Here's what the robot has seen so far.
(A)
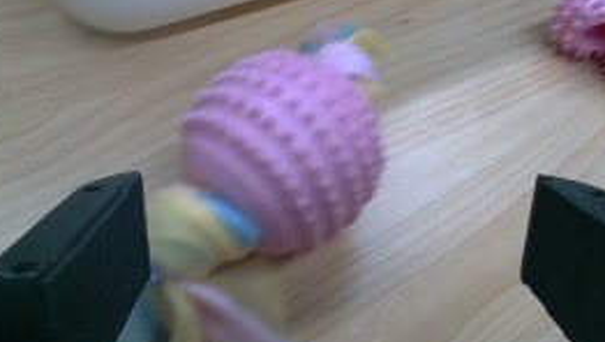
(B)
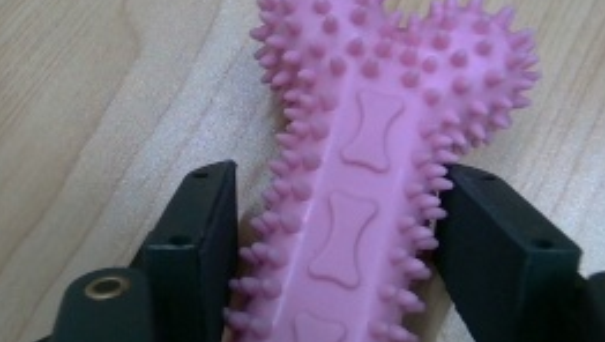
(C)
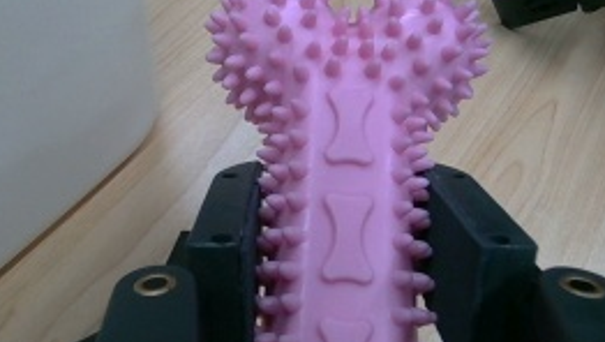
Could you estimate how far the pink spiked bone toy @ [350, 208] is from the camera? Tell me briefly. 0.080 meters or so.
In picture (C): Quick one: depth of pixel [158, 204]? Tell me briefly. Somewhere near 0.210 meters.
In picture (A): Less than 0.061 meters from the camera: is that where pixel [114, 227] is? no
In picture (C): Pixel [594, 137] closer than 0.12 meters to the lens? no
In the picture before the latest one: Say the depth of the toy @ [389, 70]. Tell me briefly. 0.085 meters, roughly.
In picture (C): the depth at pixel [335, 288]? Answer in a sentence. Pixel [335, 288] sits about 0.075 meters away.
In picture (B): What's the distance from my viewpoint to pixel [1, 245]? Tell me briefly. Somewhere near 0.108 meters.
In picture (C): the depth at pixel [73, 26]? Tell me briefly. Close to 0.139 meters.
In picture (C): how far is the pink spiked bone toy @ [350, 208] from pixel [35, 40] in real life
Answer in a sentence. I'd say 0.101 meters.
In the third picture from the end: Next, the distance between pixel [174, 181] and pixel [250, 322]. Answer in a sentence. I'd say 0.068 meters.
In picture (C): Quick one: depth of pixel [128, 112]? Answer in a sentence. Its depth is about 0.189 meters.
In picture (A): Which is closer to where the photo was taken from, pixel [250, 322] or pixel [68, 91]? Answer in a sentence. Pixel [250, 322] is in front.
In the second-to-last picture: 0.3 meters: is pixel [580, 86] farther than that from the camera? no
